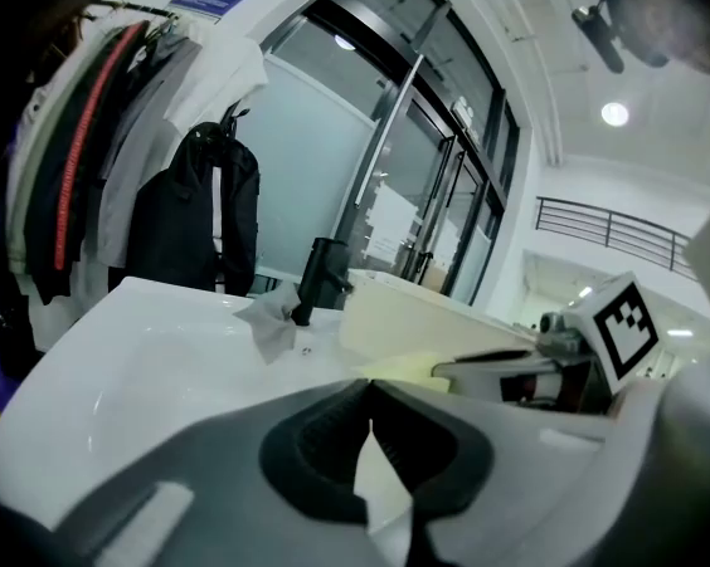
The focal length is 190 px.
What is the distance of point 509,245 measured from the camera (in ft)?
8.066

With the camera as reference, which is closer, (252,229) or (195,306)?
(195,306)

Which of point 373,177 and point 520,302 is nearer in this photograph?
point 373,177

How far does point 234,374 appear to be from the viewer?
0.245m

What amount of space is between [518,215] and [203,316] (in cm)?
377.1

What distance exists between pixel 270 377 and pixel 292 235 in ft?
3.255

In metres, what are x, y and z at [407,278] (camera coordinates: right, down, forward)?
(0.496, -0.048, 1.760)

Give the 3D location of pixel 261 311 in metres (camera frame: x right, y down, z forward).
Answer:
(-0.164, 0.048, 0.315)

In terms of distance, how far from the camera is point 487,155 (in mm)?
2026

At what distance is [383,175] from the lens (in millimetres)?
1284

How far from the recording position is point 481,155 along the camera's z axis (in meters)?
1.731

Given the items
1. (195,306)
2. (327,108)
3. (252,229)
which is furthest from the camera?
(327,108)

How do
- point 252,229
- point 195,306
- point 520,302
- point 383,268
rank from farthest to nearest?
point 520,302, point 383,268, point 252,229, point 195,306

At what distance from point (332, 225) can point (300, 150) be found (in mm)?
518

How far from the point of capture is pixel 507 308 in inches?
133.74

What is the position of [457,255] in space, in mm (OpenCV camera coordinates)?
(1293, -353, 2191)

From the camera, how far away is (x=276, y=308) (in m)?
0.324

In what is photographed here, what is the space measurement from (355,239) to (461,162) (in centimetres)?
149.6

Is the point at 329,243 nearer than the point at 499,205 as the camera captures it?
Yes

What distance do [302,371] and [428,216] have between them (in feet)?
5.585

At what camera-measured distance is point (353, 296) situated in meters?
0.333

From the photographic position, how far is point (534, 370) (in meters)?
0.099

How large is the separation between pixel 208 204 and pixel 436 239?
5.944ft
